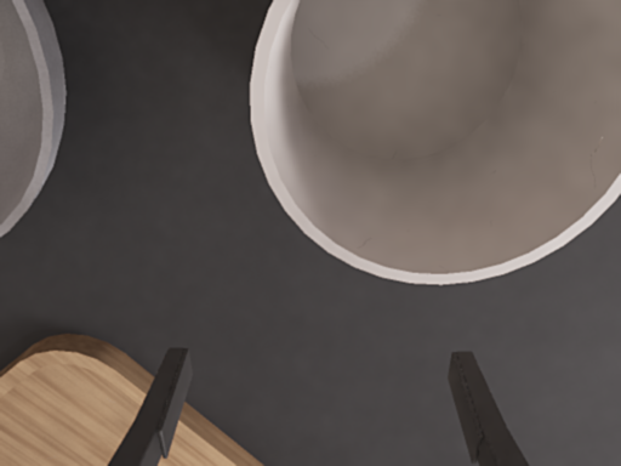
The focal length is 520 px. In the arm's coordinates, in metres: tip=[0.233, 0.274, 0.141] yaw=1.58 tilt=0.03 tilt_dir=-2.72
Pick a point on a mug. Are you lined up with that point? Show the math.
Mug: pixel (440, 129)
Going straight down, the gripper lands at: (322, 241)
Error right in the image ≈ 0.045 m
Error up in the image ≈ 0.053 m
Image right, in the arm's axes = (cos(yaw), sin(yaw)) = (cos(1.58), sin(1.58)) = (-0.009, 1.000)
Image up, in the arm's axes = (-sin(yaw), cos(yaw)) = (-1.000, -0.009)
Move = error right × image right + error up × image up = 0.045 × (-0.009, 1.000) + 0.053 × (-1.000, -0.009) = (-0.053, 0.045) m
Goal = tip + move = (0.233, 0.274) + (-0.053, 0.045) = (0.180, 0.319) m
Length of the move = √((-0.053)² + 0.045²) = 0.070 m
Lined up (within 0.02 m)? 0.070 ≥ 0.02, so no
